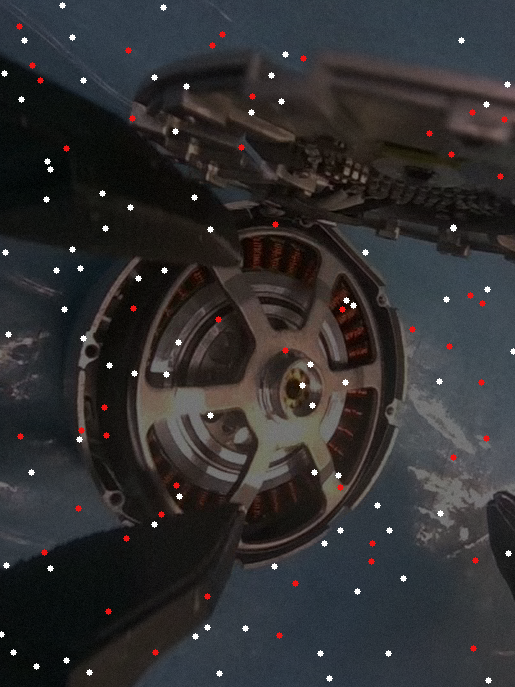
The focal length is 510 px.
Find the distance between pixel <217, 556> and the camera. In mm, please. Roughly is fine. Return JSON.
{"result_mm": 83}
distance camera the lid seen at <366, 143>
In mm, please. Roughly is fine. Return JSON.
{"result_mm": 75}
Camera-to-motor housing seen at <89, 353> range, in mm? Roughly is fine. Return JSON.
{"result_mm": 115}
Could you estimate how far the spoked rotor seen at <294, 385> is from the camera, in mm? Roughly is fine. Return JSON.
{"result_mm": 132}
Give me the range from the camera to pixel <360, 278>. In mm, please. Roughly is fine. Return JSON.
{"result_mm": 142}
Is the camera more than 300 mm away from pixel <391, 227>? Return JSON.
{"result": false}
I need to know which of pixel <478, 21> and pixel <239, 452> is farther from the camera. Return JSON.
{"result": "pixel <478, 21>"}
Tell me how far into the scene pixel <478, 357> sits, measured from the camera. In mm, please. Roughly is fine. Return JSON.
{"result_mm": 223}
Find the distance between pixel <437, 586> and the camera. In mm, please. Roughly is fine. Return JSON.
{"result_mm": 226}
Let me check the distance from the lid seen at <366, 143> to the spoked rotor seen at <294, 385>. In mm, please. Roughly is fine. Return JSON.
{"result_mm": 71}
